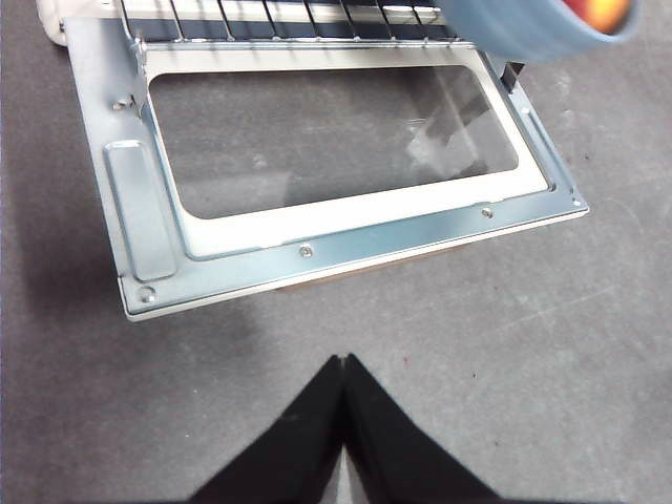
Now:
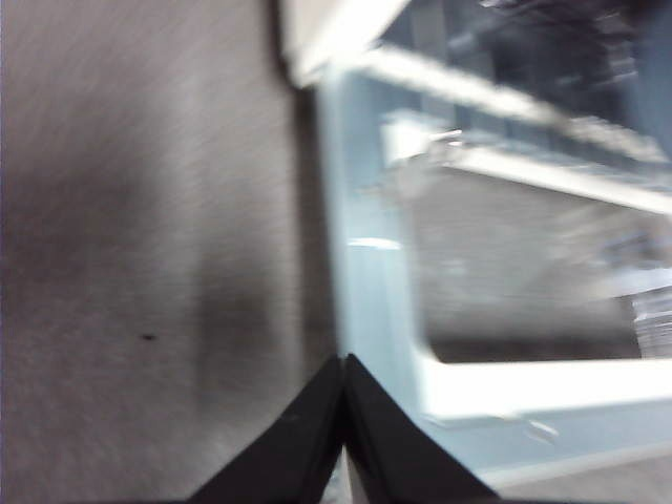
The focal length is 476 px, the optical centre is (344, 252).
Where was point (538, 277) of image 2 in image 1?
[343, 154]
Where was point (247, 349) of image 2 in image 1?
[64, 257]
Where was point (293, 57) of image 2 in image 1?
[44, 29]
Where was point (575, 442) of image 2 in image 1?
[339, 253]
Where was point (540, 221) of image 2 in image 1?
[341, 108]
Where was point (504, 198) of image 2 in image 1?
[301, 98]
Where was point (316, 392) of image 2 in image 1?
on the gripper
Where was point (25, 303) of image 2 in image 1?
out of view
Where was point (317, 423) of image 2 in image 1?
on the gripper
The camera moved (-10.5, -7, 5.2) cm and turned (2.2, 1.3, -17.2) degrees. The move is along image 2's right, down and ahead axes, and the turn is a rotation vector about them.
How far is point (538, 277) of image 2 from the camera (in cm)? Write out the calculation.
Same point in image 1: (343, 154)
Lens distortion: small
With the camera's turn undone = (343, 154) rotated by (-2.2, -1.3, 17.2) degrees = (359, 175)
Parallax in x = 359 − 538 = -179 px
Pixels from centre = 359 − 344 = 15 px
Depth = (focal length × move right − pixels from centre × move ahead) / parallax = (476 × (-10.5) − 15 × 5.2) / (-179) = (-4998 − 78) / (-179) = -5076 / (-179) = 28.4 cm
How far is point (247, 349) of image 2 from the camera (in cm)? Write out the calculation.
Same point in image 1: (64, 257)
Lens distortion: small
With the camera's turn undone = (64, 257) rotated by (-2.2, -1.3, 17.2) degrees = (59, 190)
Parallax in x = 59 − 247 = -188 px
Pixels from centre = 59 − 344 = -285 px
Depth = (focal length × move right − pixels from centre × move ahead) / parallax = (476 × (-10.5) − (-285) × 5.2) / (-188) = (-4998 − (-1482)) / (-188) = -3516 / (-188) = 18.7 cm
